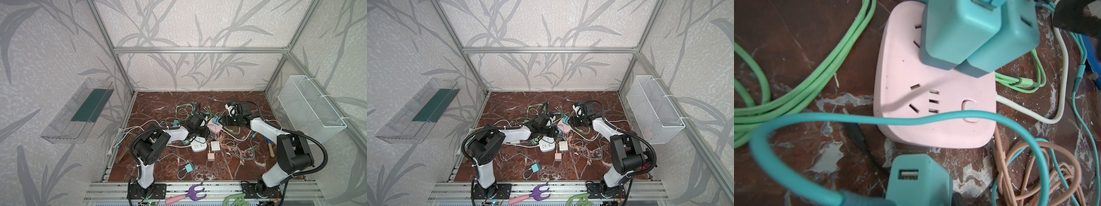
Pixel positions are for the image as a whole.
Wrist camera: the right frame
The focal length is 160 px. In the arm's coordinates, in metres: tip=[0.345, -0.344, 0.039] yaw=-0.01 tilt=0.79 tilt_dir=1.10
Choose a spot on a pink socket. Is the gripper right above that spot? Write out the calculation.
Pink socket: at (934, 108)
Going straight down, the gripper lands at: (918, 202)
Error right in the image ~ 0.009 m
Error up in the image ~ 0.054 m
Image right, in the arm's axes = (cos(yaw), sin(yaw)) = (cos(-0.01), sin(-0.01)) = (1.000, -0.010)
Image up, in the arm's axes = (-sin(yaw), cos(yaw)) = (0.010, 1.000)
Move = error right * image right + error up * image up = 0.009 * (1.000, -0.010) + 0.054 * (0.010, 1.000) = (0.010, 0.054) m
Goal = tip + move = (0.345, -0.344) + (0.010, 0.054) = (0.355, -0.290) m
Length of the move = sqrt(0.010**2 + 0.054**2) = 0.055 m
Lined up (within 0.02 m)? 0.055 >= 0.02, so no
